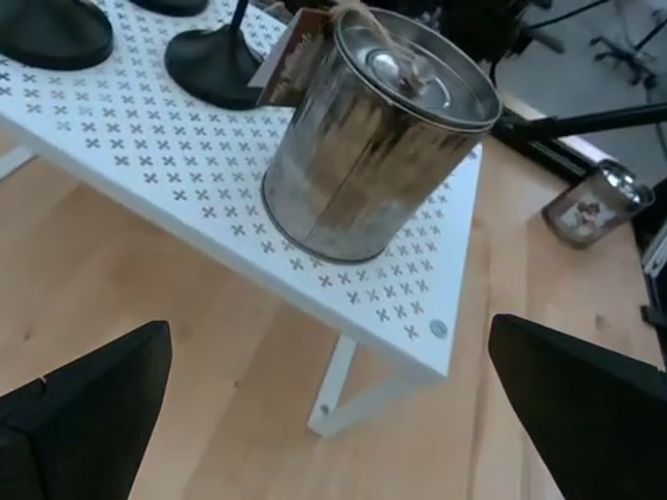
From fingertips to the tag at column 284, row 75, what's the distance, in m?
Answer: 0.140
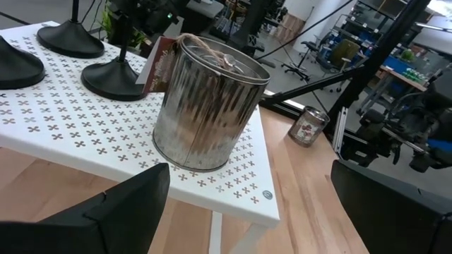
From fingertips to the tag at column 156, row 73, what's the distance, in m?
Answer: 0.123
